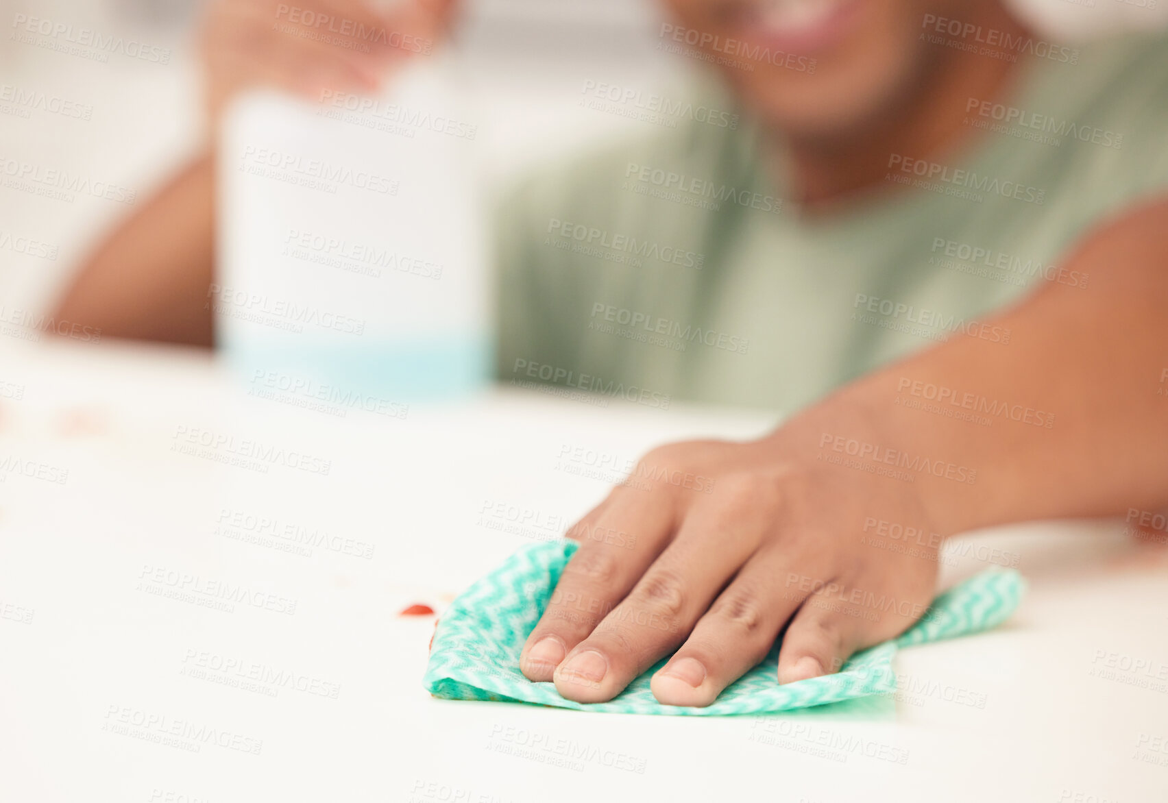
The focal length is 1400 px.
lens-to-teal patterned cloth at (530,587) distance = 59.8 centimetres
